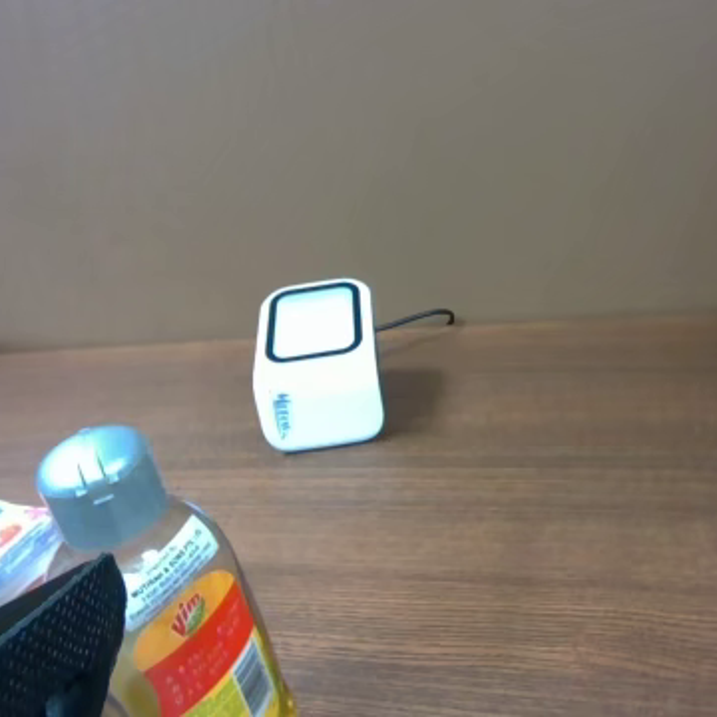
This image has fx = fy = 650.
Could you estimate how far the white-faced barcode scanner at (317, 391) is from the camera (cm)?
approximately 45.3 centimetres
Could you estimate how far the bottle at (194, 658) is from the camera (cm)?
approximately 19.9 centimetres
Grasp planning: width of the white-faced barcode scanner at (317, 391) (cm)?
approximately 8.7 centimetres
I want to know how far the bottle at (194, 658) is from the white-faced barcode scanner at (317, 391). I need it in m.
approximately 0.263 metres
